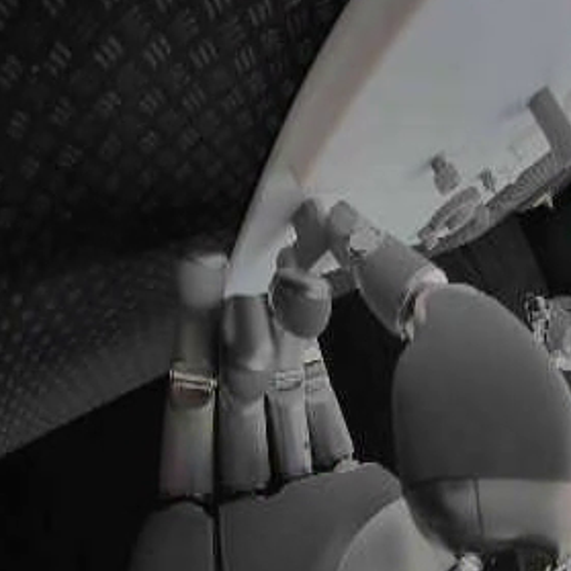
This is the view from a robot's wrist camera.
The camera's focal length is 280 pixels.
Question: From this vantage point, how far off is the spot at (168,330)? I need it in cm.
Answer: 18.8

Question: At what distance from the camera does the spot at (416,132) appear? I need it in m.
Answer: 0.092

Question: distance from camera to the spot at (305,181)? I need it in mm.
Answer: 92

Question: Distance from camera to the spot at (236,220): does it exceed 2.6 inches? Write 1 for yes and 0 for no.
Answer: 1

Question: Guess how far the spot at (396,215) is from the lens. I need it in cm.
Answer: 20.2

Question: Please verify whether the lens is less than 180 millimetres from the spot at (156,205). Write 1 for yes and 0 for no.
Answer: 1

